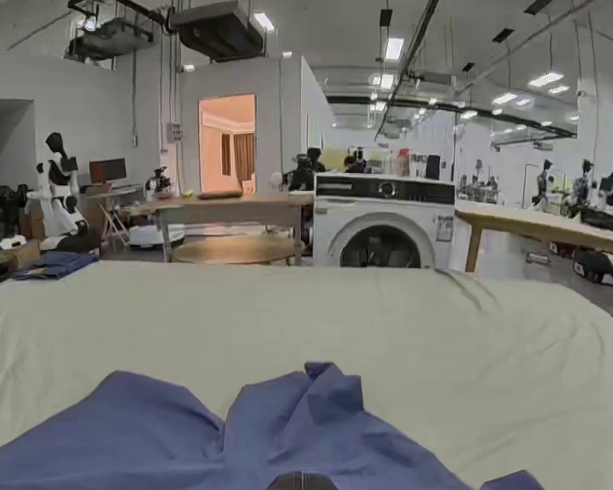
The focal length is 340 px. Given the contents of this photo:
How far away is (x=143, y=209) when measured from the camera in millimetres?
1604

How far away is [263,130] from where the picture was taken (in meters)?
6.28

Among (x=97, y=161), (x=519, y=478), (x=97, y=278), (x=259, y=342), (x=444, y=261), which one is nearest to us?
(x=519, y=478)

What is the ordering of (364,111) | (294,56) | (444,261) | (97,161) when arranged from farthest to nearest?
1. (364,111)
2. (294,56)
3. (97,161)
4. (444,261)

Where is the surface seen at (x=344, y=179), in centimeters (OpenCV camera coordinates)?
(15.2, -27.2, 139.3)

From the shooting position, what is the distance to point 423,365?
485 millimetres

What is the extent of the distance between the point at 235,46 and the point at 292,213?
520.4cm

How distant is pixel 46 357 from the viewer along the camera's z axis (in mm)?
471

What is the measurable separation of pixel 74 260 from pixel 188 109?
6.09 meters

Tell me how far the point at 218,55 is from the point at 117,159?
2.57m

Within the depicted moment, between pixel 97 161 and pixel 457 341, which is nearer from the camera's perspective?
pixel 457 341

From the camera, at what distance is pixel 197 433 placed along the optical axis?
0.32m

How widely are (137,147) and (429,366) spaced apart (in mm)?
6557

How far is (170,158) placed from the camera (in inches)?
241.70

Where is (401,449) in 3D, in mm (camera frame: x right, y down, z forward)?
(96, 196, 284)

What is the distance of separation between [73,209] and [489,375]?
4191mm

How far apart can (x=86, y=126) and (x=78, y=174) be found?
2.820 feet

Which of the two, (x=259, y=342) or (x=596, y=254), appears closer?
(x=259, y=342)

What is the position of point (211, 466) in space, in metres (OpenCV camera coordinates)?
(-0.094, 0.208, 0.272)

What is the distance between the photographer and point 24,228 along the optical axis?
12.056 feet

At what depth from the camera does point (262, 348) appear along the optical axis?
536mm

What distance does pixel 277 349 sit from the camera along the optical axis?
0.53 meters

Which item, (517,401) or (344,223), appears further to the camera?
(344,223)
